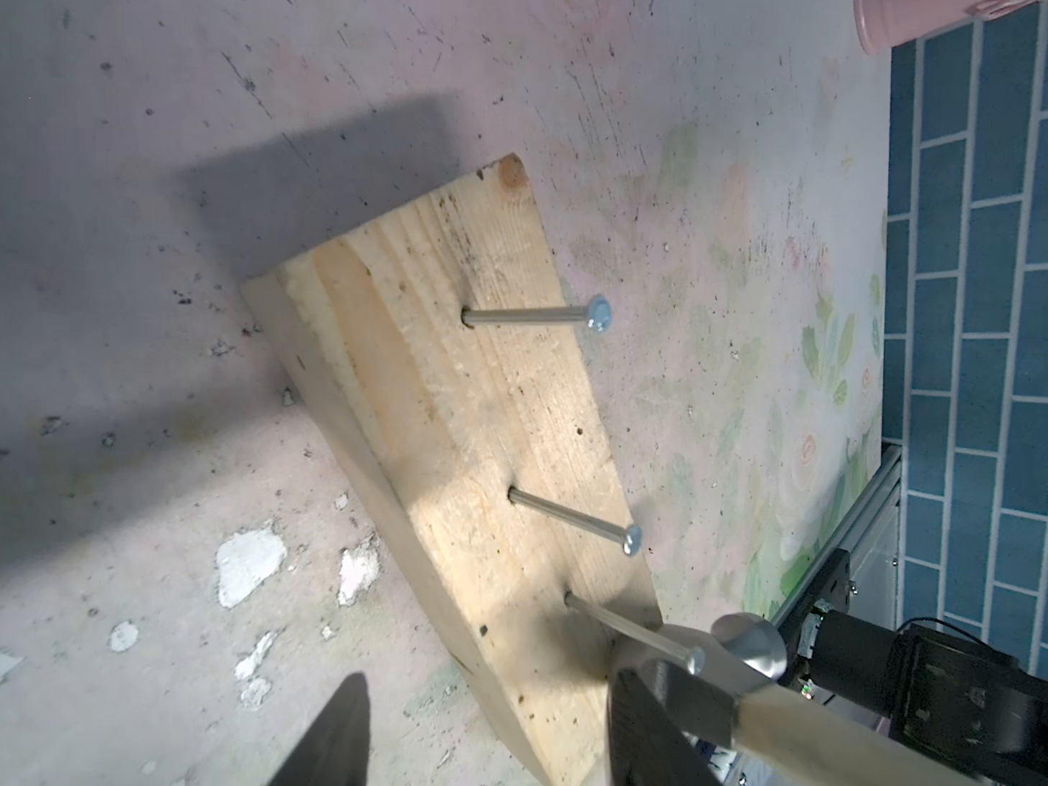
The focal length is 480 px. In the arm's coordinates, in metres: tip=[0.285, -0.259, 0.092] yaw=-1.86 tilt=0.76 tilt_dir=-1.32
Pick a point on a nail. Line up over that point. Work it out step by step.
Nail: pixel (622, 535)
Where the gripper would land: (333, 549)
Offset right in the picture ≈ 0.040 m
Offset up in the picture ≈ 0.018 m
Picture right, in the arm's axes = (cos(yaw), sin(yaw)) = (cos(-1.86), sin(-1.86)) = (-0.285, -0.958)
Picture up, in the arm's axes = (-sin(yaw), cos(yaw)) = (0.958, -0.285)
Move = offset right × picture right + offset up × picture up = 0.040 × (-0.285, -0.958) + 0.018 × (0.958, -0.285) = (0.006, -0.043) m
Goal = tip + move = (0.285, -0.259) + (0.006, -0.043) = (0.291, -0.302) m
Length of the move = √(0.006² + (-0.043)²) = 0.043 m
Lined up before moving (within 0.02 m)? 0.043 ≥ 0.02, so no
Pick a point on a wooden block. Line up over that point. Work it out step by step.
Wooden block: pixel (455, 413)
Where the gripper would land: (333, 549)
Offset right in the picture ≈ 0.021 m
Offset up in the picture ≈ 0.044 m
Picture right, in the arm's axes = (cos(yaw), sin(yaw)) = (cos(-1.86), sin(-1.86)) = (-0.285, -0.958)
Picture up, in the arm's axes = (-sin(yaw), cos(yaw)) = (0.958, -0.285)
Move = offset right × picture right + offset up × picture up = 0.021 × (-0.285, -0.958) + 0.044 × (0.958, -0.285) = (0.036, -0.033) m
Goal = tip + move = (0.285, -0.259) + (0.036, -0.033) = (0.321, -0.292) m
Length of the move = √(0.036² + (-0.033)²) = 0.049 m
Lined up before moving (within 0.02 m)? 0.049 ≥ 0.02, so no
